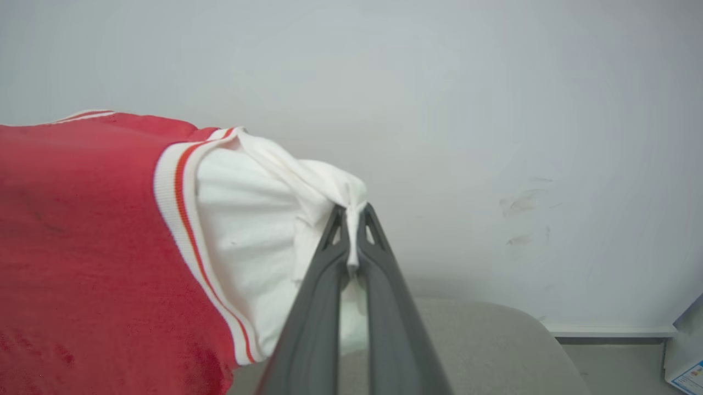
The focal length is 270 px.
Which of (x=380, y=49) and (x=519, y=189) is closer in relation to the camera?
(x=380, y=49)

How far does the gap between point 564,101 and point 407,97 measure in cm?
24.7

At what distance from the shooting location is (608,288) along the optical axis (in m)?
0.607

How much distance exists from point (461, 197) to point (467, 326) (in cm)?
22.5

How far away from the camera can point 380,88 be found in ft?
1.386

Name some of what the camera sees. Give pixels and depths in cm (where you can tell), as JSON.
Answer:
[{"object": "white wall", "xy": [495, 110], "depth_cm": 42.5}, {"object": "garment", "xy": [83, 246]}]

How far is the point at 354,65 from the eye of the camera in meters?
0.408

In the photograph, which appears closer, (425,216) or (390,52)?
(390,52)

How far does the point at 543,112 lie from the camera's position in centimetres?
42.0

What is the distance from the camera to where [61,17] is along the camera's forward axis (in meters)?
0.399

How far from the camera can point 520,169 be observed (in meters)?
0.471

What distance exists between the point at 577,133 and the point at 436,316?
38.2 cm

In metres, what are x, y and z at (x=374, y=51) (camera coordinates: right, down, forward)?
(0.036, -0.214, 0.397)

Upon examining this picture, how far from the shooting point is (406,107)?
43.4 cm

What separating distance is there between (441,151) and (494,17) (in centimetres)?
20.6

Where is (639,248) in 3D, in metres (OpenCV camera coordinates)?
(0.624, 0.118, 0.542)

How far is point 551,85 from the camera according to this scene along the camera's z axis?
400 millimetres

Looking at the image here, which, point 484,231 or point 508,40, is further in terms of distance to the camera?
point 484,231
